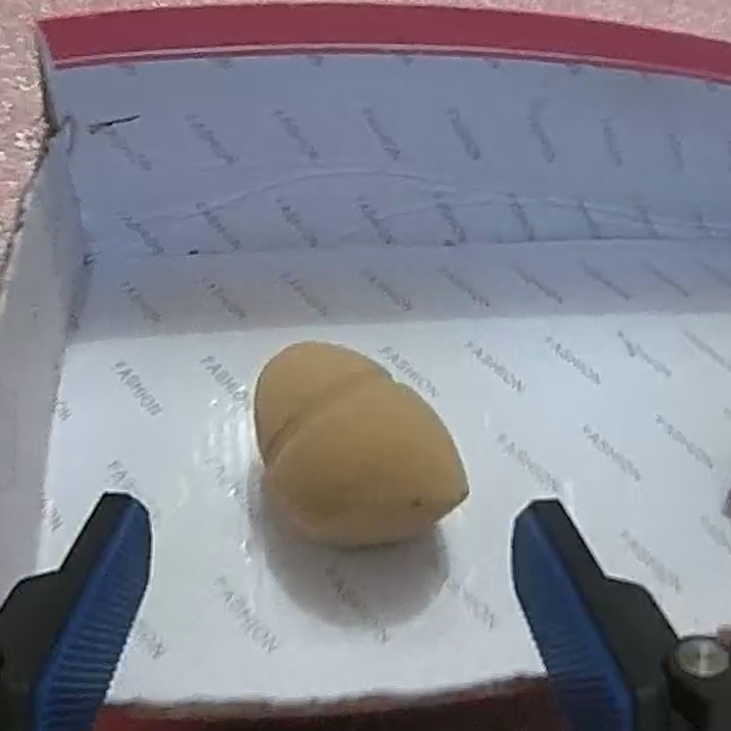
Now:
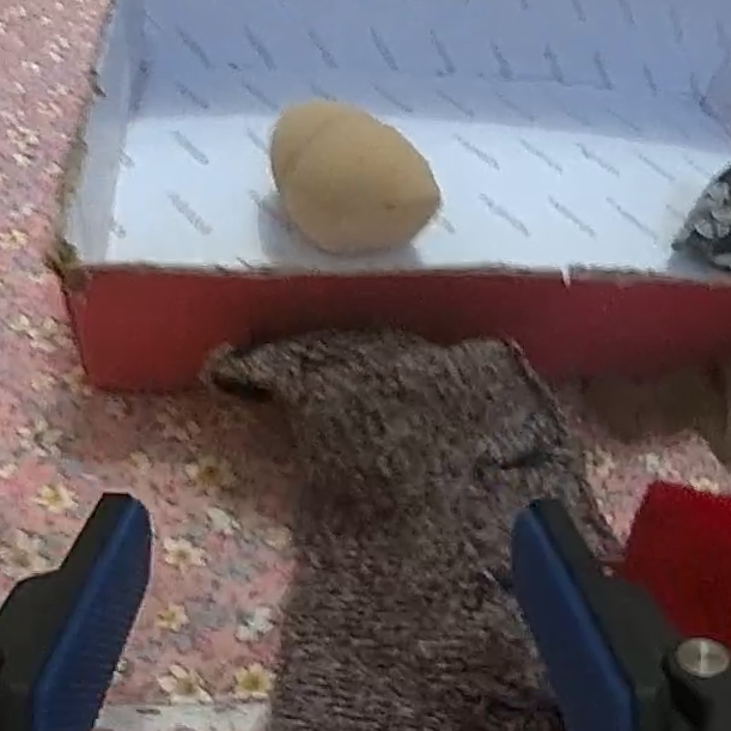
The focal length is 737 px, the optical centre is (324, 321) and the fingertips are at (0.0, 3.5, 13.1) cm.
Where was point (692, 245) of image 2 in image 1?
out of view
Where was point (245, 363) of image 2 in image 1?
out of view
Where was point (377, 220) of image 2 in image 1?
[387, 517]
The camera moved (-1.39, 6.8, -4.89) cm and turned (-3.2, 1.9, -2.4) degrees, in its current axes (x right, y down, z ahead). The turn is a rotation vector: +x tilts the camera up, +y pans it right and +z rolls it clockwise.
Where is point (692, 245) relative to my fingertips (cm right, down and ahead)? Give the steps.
In image 1: out of view, so can't triangulate
Depth by eye ≈ 23.5 cm
Right of the camera ≈ 12.9 cm
Down from the camera ≈ -2.7 cm
Offset = (right, down, depth) − fingertips = (12.9, -2.7, 23.5) − (0.0, 3.5, 13.1) = (12.9, -6.2, 10.4) cm
Between the fingers? no
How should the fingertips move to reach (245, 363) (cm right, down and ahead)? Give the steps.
In image 1: out of view, so can't triangulate
Depth by eye ≈ 16.6 cm
Right of the camera = (x − centre x) × depth ÷ focal length = (245 − 324) × 16.6 ÷ 737 = -1.8 cm
Down from the camera = (y − centre y) × depth ÷ focal length = (363 − 321) × 16.6 ÷ 737 = 0.9 cm
Offset = (right, down, depth) − fingertips = (-1.8, 0.9, 16.6) − (0.0, 3.5, 13.1) = (-1.8, -2.6, 3.5) cm
Between the fingers? no
